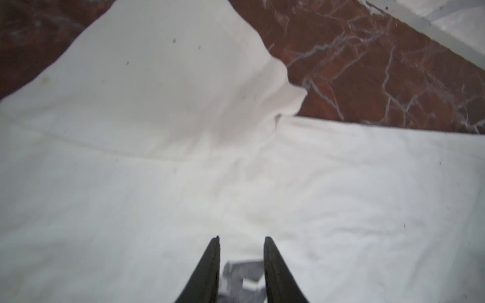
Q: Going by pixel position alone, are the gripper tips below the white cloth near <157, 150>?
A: yes
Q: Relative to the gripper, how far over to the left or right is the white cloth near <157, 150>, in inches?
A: 3.0 inches to the left
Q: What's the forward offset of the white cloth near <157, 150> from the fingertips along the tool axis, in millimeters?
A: 82 millimeters
